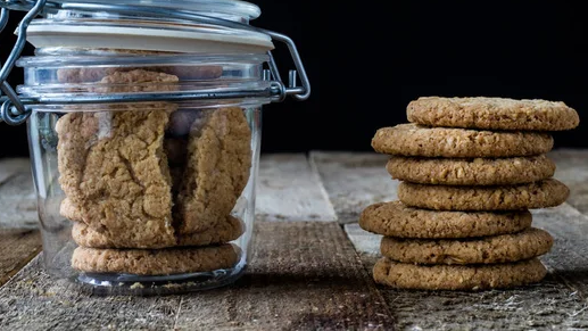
what length is the round cookie seen at 458,142

6.9 centimeters

What's the straight distance from the glass jar seen at 135,129 over to the round cookie seen at 458,142?

12.4 centimeters

Compute the depth of the round cookie seen at 458,142 in camera coordinates.

50.2 centimeters

